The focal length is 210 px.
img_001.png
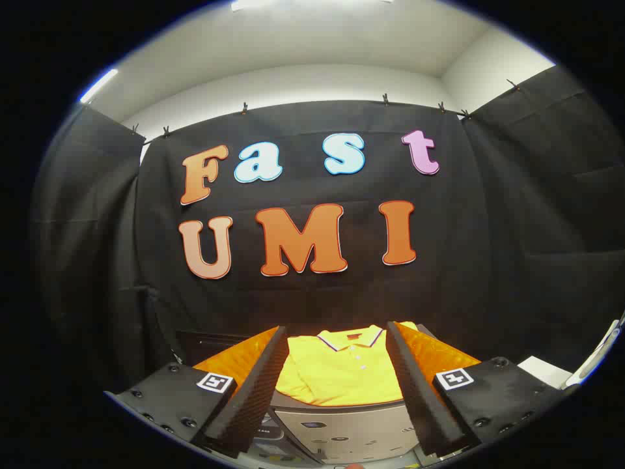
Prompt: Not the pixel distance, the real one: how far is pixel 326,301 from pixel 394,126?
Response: 68.3 cm.

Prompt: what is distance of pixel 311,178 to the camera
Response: 59.6 cm.

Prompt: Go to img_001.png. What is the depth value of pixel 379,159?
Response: 58.5 cm.

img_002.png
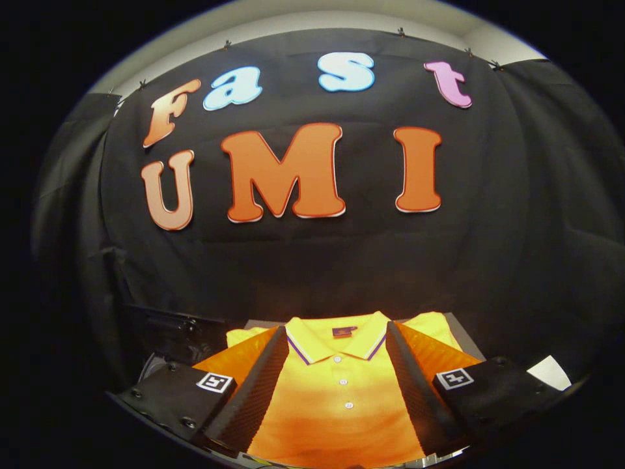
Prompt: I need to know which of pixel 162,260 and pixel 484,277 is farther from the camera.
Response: Pixel 162,260.

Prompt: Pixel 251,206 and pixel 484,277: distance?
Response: 73.8 cm.

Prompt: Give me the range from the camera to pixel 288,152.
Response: 47.8 cm.

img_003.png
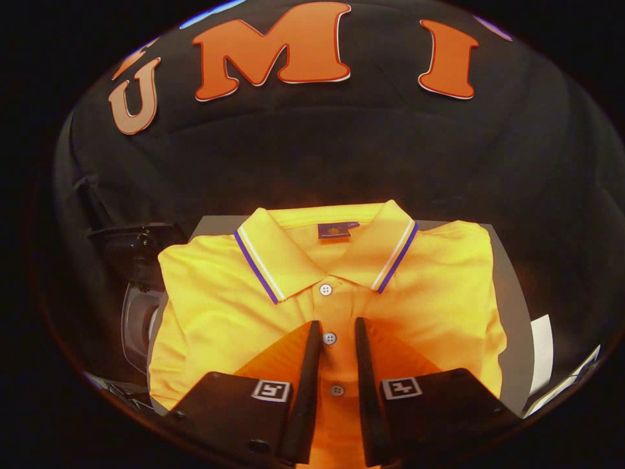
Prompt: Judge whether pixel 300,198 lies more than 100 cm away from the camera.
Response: No.

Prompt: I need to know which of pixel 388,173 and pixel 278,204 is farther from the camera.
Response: Pixel 278,204.

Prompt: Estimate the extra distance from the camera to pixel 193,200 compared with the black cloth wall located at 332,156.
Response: 18.5 cm.

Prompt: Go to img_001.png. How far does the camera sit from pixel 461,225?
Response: 54.9 cm.

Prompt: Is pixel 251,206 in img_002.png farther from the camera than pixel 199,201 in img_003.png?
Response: No.

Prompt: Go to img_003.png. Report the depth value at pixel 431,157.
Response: 46.8 cm.

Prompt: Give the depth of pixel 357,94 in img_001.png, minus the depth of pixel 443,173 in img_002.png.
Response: 17.4 cm.

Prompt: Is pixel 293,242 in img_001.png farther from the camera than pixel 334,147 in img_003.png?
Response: Yes.

